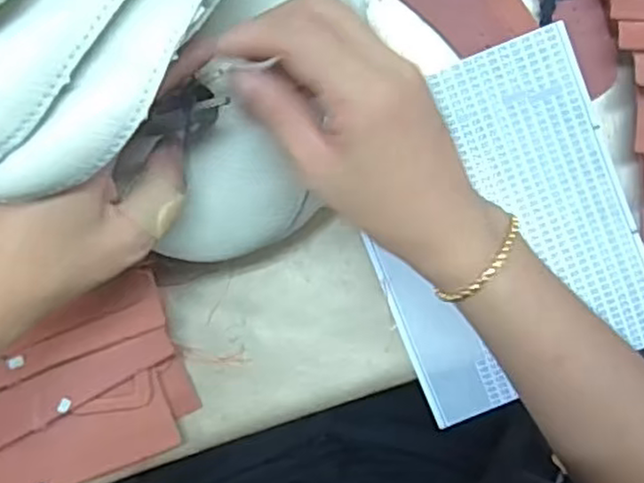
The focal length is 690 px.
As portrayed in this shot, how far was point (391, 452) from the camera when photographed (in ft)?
1.412

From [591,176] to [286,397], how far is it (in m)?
0.226

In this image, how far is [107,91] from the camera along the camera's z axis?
0.878 feet

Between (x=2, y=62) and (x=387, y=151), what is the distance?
0.141 metres

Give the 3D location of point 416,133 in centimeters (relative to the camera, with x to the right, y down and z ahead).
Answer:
(3.9, -4.4, 27.5)

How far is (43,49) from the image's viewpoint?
0.255 m

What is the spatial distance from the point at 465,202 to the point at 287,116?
85mm

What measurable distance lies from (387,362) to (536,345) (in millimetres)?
130

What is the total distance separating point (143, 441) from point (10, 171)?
208mm

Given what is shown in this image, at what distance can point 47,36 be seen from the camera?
25.5 centimetres

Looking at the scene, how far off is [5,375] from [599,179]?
13.64 inches

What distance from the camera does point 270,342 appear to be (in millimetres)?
426

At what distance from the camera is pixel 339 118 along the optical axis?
27.3 centimetres

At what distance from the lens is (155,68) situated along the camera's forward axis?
0.884ft

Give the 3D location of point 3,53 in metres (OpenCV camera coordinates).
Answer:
(-0.110, -0.067, 0.257)

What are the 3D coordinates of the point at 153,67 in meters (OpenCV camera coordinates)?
(-0.062, -0.066, 0.269)

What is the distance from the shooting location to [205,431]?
0.432 metres

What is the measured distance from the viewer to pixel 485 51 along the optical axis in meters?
0.389
